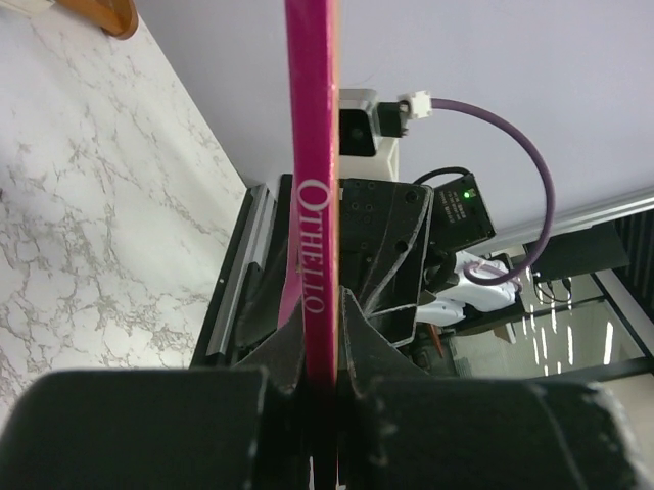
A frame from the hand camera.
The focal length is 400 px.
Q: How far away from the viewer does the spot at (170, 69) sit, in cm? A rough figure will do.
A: 55cm
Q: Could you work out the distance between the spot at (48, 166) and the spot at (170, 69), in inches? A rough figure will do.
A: 11in
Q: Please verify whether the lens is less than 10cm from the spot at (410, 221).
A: no
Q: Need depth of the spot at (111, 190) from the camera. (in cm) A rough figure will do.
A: 38cm
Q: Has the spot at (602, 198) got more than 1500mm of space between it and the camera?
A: no
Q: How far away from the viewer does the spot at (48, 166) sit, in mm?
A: 321mm
